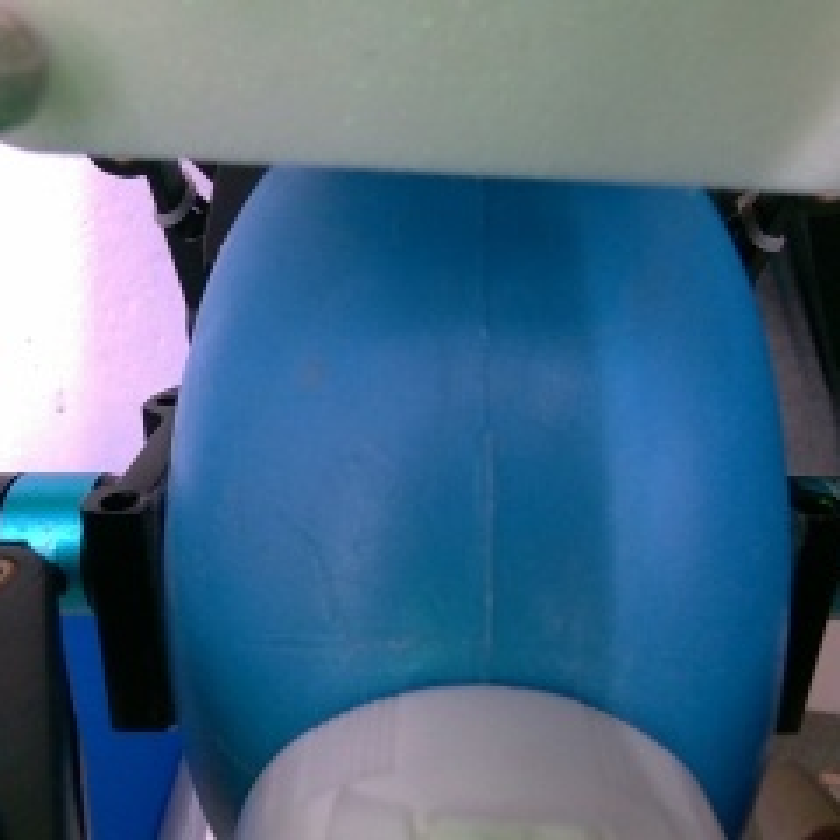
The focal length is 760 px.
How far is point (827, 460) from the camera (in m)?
0.40
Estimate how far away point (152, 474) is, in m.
0.09
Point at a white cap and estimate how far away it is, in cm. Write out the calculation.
Pixel: (484, 761)
Edges: (271, 763), (680, 763)
Size in pixels = 680 - 271 = 409 px
True size ~ 3.2 cm
Distance from the camera = focal length * true size / size in pixels = 760 * 3.2 / 409 = 5.9 cm
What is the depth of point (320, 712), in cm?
6.4
